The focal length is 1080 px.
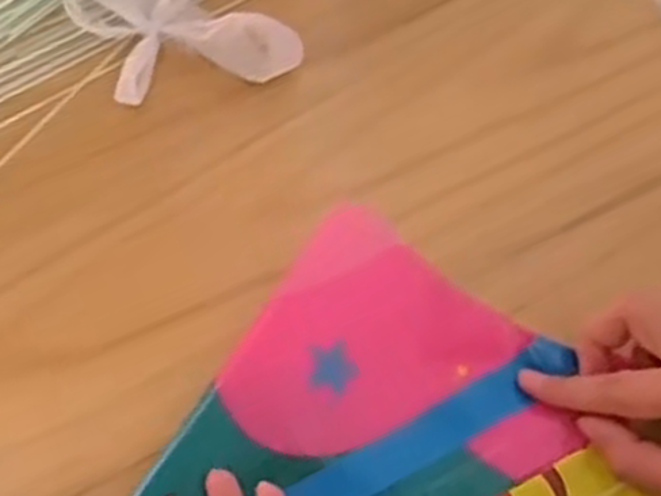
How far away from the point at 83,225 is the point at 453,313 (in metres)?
0.215

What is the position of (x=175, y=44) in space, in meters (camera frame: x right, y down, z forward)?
(-0.097, -0.127, 0.667)

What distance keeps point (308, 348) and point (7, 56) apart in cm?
27.7

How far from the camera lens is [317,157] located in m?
0.658

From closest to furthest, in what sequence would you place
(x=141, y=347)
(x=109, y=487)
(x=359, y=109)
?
1. (x=109, y=487)
2. (x=141, y=347)
3. (x=359, y=109)

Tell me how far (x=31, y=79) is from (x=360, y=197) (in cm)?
21.6

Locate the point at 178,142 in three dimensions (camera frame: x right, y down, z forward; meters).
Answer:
(-0.092, -0.063, 0.643)

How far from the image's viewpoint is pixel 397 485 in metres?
0.536

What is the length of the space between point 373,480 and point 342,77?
26.5 centimetres

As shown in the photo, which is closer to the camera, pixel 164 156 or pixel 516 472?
pixel 516 472

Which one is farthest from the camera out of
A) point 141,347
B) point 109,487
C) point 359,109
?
point 359,109

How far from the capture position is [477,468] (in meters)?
0.549

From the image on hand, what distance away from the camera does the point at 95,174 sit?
2.064 ft

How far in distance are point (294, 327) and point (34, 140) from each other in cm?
20.4

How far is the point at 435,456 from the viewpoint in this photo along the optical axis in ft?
1.808

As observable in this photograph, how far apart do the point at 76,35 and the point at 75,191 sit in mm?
110

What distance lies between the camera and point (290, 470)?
0.533 m

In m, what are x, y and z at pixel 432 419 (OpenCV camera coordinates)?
(0.051, 0.087, 0.564)

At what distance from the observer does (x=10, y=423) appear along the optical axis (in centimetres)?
55.9

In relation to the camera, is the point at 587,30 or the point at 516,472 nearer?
the point at 516,472

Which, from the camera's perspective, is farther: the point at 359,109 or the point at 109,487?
the point at 359,109

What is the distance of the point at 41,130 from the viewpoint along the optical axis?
638 millimetres

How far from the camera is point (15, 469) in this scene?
1.791 feet
